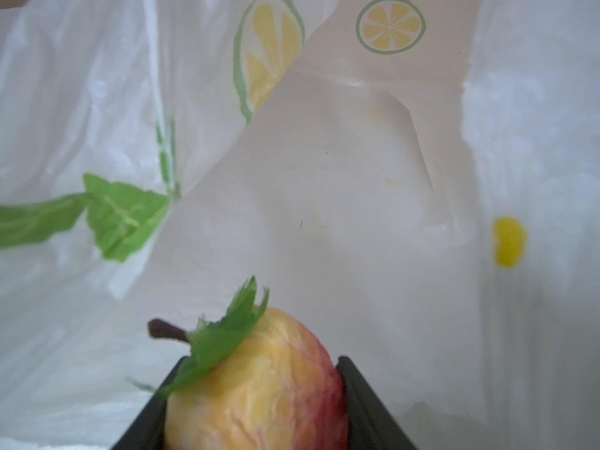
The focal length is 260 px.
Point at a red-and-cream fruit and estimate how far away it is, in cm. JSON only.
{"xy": [265, 409], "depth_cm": 6.5}
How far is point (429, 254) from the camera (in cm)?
23.4
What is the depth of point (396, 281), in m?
0.221
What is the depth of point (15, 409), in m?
0.160
